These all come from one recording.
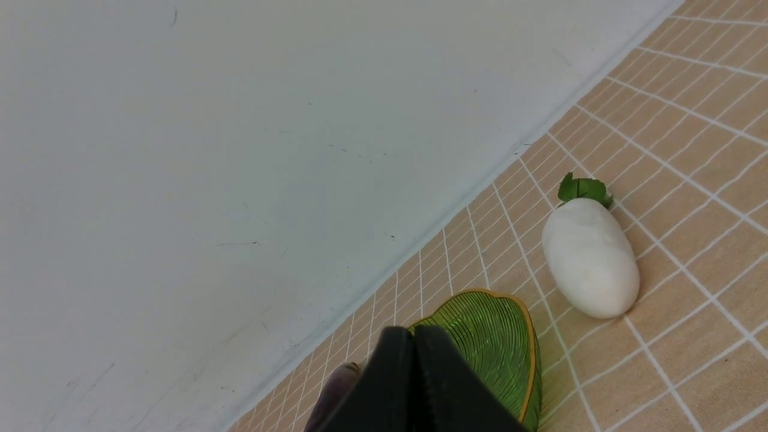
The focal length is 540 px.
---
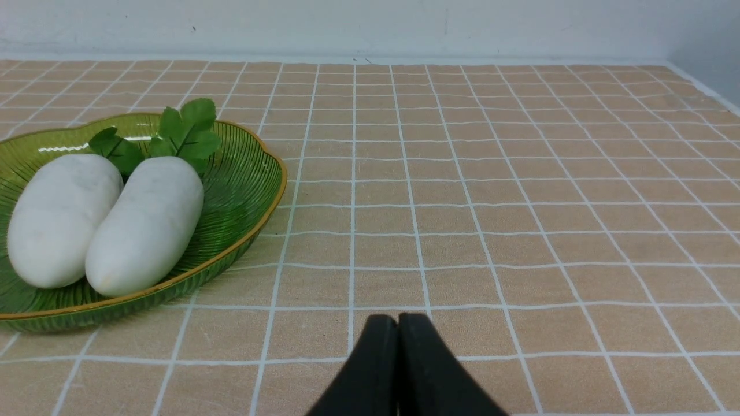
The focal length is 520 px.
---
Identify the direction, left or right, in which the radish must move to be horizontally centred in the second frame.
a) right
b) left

a

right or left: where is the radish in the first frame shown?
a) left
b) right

b

